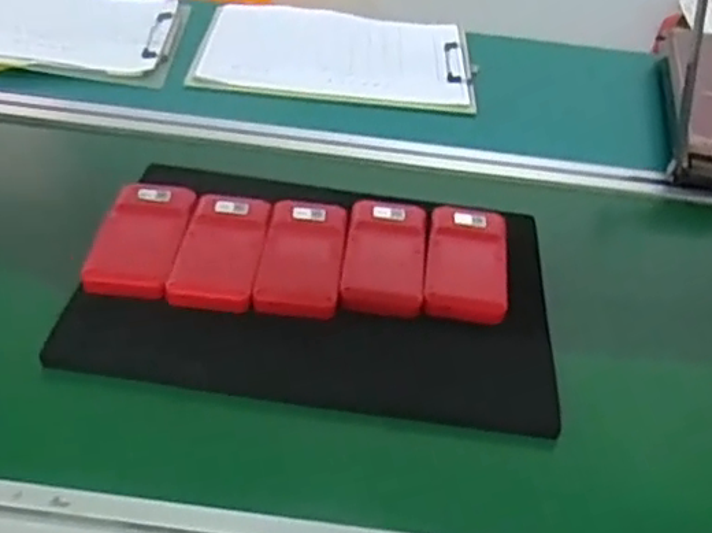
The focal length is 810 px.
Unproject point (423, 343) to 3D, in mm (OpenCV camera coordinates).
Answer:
(55, 62, 661)

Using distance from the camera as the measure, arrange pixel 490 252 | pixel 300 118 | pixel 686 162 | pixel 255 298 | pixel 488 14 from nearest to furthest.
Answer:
pixel 255 298 → pixel 490 252 → pixel 686 162 → pixel 300 118 → pixel 488 14

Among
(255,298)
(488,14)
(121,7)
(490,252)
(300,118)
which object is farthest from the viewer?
(488,14)

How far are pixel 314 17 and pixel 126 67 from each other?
254mm

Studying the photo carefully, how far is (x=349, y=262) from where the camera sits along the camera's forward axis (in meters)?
0.61

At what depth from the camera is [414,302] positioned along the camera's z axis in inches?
23.28

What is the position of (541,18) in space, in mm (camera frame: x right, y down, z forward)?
(475, -635, 2094)

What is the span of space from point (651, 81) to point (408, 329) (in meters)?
0.54

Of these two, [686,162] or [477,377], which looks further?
[686,162]

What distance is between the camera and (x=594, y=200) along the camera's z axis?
0.74m

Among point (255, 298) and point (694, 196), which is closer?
point (255, 298)

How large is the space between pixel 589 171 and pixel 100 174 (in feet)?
1.54

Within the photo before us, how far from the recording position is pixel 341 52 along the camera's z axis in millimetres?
908

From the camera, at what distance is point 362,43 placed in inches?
36.55

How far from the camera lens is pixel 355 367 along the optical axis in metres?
0.66

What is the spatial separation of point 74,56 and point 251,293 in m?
0.41

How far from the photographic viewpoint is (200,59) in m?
0.86

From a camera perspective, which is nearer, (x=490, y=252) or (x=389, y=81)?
(x=490, y=252)

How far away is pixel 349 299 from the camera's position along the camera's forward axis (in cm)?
59.0

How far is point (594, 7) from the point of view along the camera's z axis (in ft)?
6.59

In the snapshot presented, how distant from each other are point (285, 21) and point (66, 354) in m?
0.55

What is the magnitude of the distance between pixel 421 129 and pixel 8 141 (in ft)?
1.33

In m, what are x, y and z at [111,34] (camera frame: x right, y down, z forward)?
(-0.261, -0.247, 0.870)
